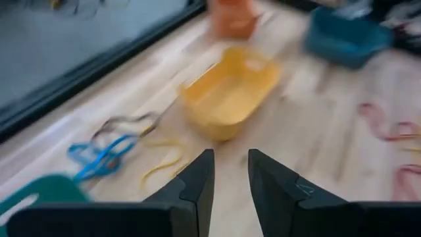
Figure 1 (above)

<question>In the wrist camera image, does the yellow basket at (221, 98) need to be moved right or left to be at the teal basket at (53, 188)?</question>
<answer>left</answer>
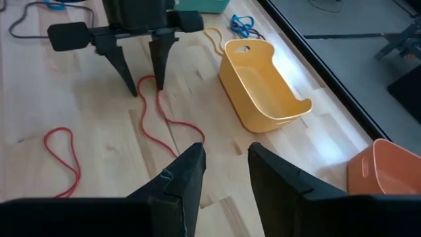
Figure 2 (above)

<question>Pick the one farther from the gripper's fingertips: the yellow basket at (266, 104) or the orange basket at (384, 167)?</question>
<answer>orange basket</answer>
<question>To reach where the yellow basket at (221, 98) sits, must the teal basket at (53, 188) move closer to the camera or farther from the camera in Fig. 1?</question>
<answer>farther</answer>
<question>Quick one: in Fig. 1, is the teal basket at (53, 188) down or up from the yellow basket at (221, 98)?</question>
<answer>down</answer>
